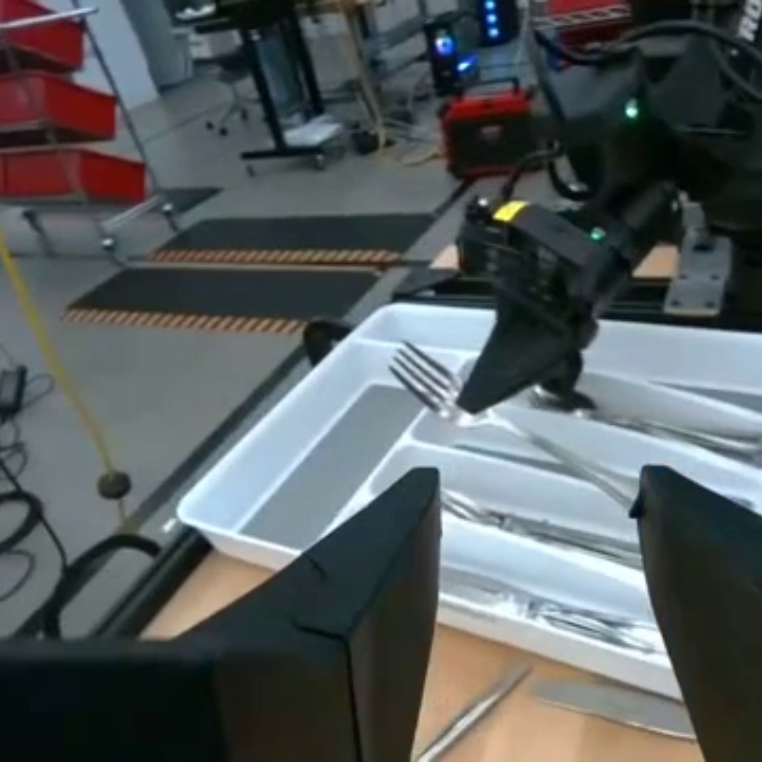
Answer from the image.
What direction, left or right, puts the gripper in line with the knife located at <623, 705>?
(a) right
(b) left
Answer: a
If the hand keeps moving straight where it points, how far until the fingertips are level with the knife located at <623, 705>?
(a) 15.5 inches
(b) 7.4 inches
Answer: b
